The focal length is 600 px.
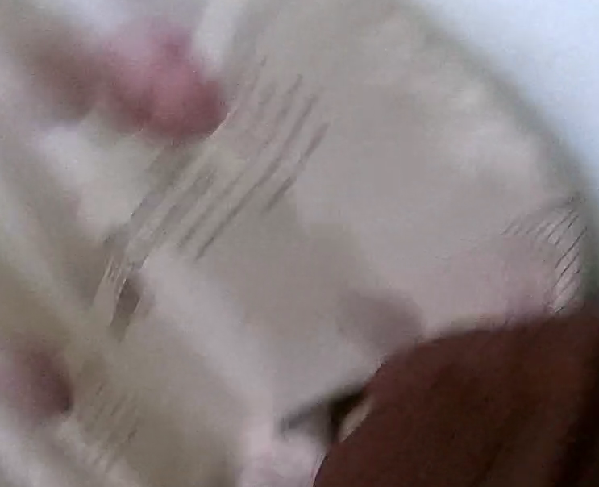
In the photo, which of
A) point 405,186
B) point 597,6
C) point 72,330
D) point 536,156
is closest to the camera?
point 597,6

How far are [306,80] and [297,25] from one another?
42 millimetres

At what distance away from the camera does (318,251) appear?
48.3cm

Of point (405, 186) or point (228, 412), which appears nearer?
point (405, 186)

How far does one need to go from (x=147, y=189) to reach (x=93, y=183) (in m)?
0.051

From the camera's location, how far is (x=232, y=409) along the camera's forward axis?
69.3 centimetres

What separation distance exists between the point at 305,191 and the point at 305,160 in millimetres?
26

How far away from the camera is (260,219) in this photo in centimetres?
47.6

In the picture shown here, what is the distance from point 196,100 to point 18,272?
364mm

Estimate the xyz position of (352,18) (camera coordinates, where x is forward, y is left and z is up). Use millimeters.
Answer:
(382, -32, 153)

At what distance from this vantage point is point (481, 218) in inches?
16.20

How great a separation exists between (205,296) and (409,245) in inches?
6.53

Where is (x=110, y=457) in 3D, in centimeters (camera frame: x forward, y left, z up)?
(64.1, 22.7, -23.9)

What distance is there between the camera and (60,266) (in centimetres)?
67.9

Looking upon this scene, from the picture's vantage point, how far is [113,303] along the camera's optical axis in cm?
68.4

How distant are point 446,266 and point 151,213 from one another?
0.233 meters

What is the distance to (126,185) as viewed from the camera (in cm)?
46.4

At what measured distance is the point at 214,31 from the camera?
43.7 cm

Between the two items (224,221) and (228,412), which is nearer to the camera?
(224,221)

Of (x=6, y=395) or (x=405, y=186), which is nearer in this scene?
(x=405, y=186)

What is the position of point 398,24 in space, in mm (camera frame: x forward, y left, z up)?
(369, -60, 145)

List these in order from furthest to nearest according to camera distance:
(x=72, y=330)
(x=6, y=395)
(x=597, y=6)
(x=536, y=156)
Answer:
(x=6, y=395) → (x=72, y=330) → (x=536, y=156) → (x=597, y=6)

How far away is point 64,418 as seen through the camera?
0.630m
